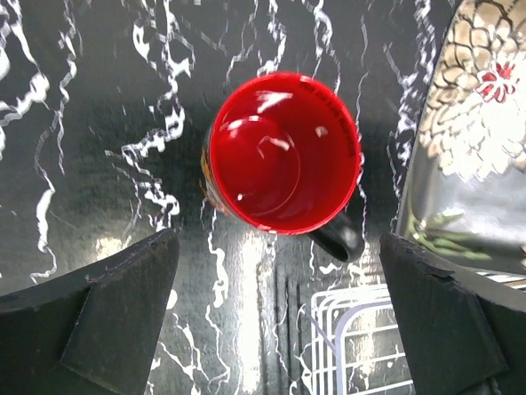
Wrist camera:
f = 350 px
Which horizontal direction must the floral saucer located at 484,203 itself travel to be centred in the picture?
Left.
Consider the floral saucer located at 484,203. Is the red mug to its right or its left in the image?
Left.
